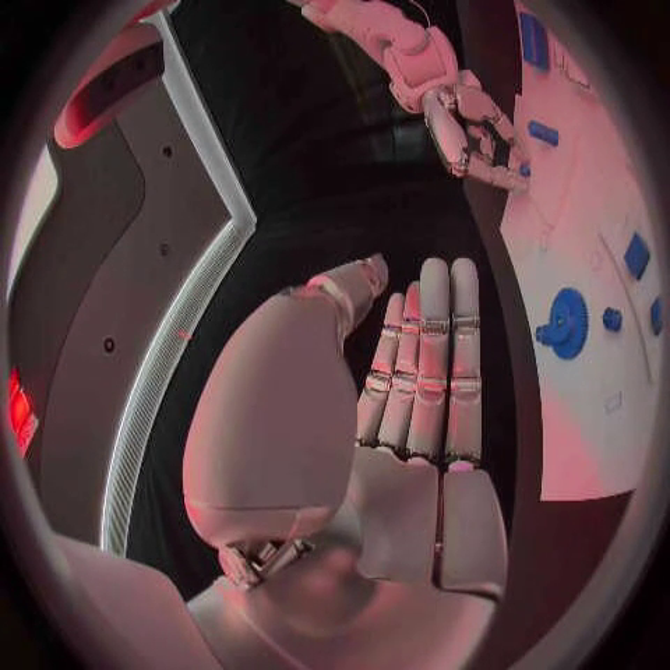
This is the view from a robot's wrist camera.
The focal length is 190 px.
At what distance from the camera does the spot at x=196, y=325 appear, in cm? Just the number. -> 123.3
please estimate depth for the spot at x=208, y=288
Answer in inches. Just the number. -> 50.3
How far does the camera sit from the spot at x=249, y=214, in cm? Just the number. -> 146.1
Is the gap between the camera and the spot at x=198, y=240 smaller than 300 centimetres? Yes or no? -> yes
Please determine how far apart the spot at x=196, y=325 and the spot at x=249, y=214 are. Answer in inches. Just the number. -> 35.4
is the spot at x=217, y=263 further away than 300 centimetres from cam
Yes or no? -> no
